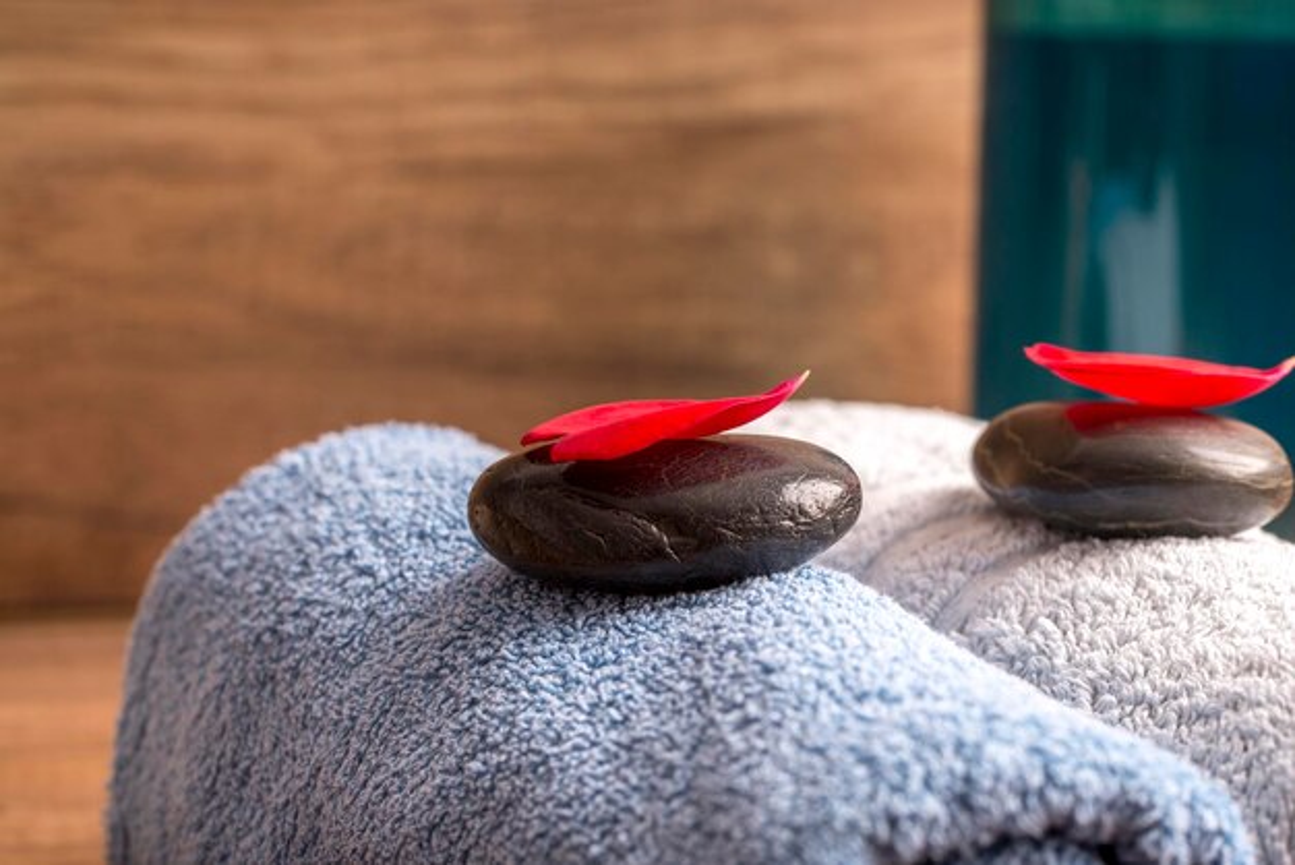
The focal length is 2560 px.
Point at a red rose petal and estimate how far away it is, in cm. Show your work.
Pixel: (650, 423)
Opposite edges: (524, 443), (803, 381)
Size in pixels = √((803 − 524)² + (443 − 381)²) = 286 px
True size ≈ 4.4 cm
Distance = focal length × true size ÷ size in pixels = 2560 × 4.4 ÷ 286 = 39.4 cm
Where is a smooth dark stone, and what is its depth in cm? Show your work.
Pixel: (667, 514)
Opposite edges: (472, 526), (857, 501)
Size in pixels = √((857 − 472)² + (526 − 501)²) = 386 px
True size ≈ 5.8 cm
Distance = focal length × true size ÷ size in pixels = 2560 × 5.8 ÷ 386 = 38.5 cm
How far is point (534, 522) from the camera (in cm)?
39.2
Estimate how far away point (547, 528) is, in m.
0.390
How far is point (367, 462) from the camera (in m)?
0.482
